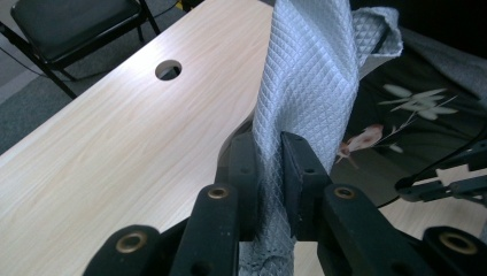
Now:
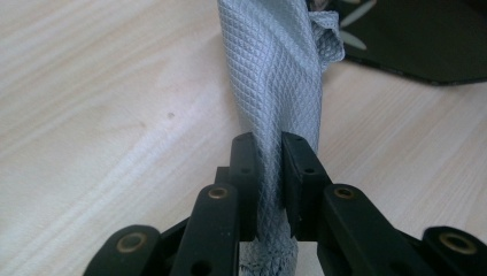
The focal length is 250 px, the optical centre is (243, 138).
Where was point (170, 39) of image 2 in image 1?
hidden
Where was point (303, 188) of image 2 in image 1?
on the gripper
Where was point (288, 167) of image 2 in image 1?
on the gripper
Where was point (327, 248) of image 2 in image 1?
on the gripper
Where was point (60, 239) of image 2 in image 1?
out of view
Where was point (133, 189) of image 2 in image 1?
out of view
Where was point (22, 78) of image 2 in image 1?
hidden
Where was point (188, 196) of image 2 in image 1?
out of view
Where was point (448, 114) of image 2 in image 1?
hidden
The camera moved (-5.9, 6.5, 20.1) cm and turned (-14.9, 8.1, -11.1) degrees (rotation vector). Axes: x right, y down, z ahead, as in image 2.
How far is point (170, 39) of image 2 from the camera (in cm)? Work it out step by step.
Same point in image 1: hidden, so can't triangulate
Depth by eye ≈ 14.1 cm
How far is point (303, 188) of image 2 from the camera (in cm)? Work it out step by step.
Same point in image 1: it moves with the camera, so can't triangulate
Depth by eye ≈ 7.3 cm
